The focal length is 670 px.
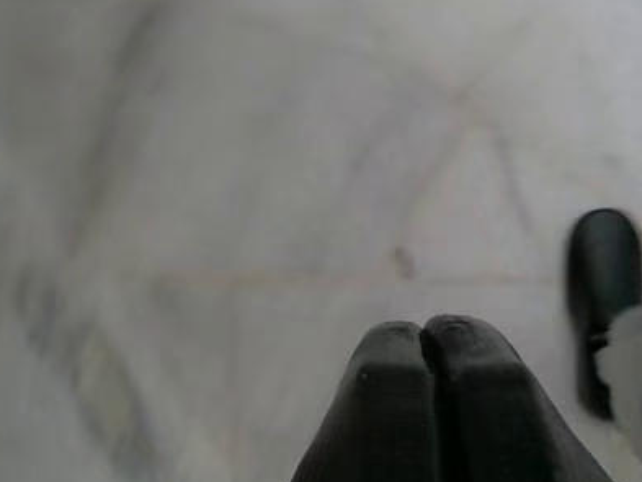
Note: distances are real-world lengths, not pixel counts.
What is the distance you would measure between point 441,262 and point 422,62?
202mm

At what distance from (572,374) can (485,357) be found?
1.965ft

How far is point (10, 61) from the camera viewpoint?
90.1cm

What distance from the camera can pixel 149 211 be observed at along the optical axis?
0.805m

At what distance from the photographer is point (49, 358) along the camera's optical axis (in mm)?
824

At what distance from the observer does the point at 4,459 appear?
2.758 ft

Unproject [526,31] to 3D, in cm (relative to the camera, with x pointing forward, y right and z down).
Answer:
(64.4, 20.1, -20.3)

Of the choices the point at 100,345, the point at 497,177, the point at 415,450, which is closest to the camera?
the point at 415,450

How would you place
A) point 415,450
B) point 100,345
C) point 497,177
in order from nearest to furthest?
1. point 415,450
2. point 497,177
3. point 100,345

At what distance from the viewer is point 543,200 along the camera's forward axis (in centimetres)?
62.9

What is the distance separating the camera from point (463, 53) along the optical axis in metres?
0.661

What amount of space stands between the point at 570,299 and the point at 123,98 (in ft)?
1.916

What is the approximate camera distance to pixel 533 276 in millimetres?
626

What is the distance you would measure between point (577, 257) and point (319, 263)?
25.8 cm

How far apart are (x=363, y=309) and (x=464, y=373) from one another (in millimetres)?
606

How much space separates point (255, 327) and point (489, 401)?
65.6cm

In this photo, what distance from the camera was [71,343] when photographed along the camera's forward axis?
2.670 feet

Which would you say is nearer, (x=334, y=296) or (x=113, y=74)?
(x=334, y=296)

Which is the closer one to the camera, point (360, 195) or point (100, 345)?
point (360, 195)

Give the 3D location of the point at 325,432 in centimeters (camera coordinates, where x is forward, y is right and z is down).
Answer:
(7.3, 0.1, 2.2)

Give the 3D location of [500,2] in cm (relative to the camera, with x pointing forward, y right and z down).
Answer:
(65.3, 17.7, -23.3)

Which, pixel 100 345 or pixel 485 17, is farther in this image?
pixel 100 345

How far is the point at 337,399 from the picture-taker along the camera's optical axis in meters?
0.076
